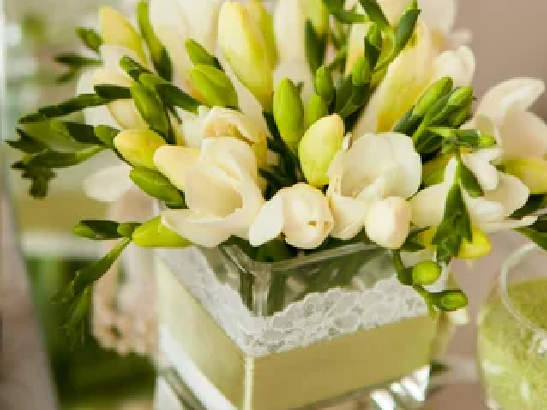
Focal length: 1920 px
At full length, the lace ribbon on vase @ 297,314 measures close to nine centimetres.
The range from the camera to the lace ribbon on vase @ 297,314 is seventy centimetres.
